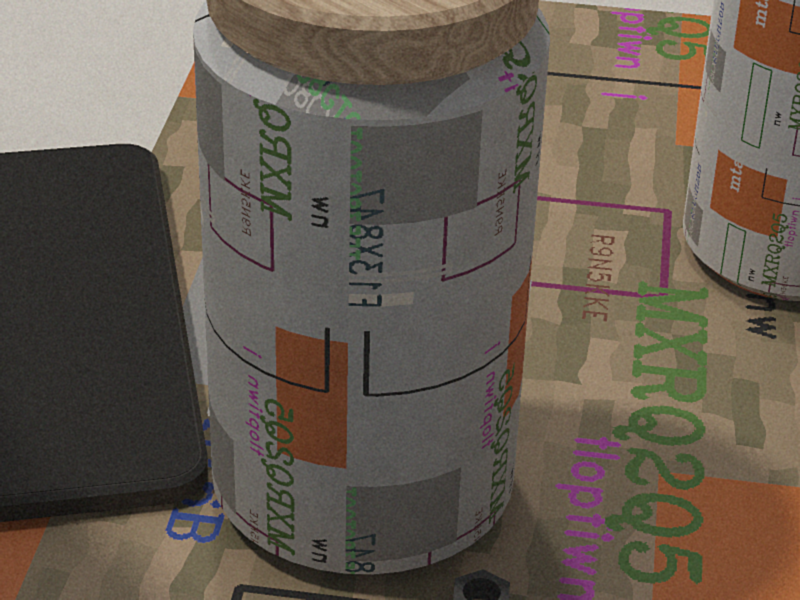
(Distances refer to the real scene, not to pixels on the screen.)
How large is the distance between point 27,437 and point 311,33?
0.525ft

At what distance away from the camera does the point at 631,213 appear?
58.1cm

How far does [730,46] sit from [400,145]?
0.17 metres

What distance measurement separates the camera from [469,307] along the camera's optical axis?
1.336ft

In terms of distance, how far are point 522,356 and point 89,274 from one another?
0.15 meters

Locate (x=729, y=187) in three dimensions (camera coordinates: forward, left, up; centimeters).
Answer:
(52.9, -9.2, 3.1)

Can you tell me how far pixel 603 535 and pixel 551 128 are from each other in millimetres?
191

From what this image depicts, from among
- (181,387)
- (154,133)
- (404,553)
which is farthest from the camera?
(154,133)

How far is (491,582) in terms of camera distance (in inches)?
17.44

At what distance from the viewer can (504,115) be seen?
15.12 inches

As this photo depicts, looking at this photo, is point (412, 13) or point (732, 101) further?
point (732, 101)

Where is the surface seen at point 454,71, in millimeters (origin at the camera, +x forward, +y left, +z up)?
(373, -11, 45)

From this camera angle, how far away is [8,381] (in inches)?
19.47

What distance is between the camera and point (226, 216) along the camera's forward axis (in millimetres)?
403

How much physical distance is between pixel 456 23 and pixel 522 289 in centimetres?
7.9

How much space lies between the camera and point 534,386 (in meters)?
0.51

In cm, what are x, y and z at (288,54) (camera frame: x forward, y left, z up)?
(37.0, 2.2, 4.8)

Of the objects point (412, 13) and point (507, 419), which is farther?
point (507, 419)

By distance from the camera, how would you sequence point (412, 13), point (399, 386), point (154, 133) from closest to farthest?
1. point (412, 13)
2. point (399, 386)
3. point (154, 133)

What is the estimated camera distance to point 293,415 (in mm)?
420

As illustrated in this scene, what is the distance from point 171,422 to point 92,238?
0.285 feet

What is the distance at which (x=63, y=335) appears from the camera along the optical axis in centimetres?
51.1

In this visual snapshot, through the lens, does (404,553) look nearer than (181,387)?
Yes
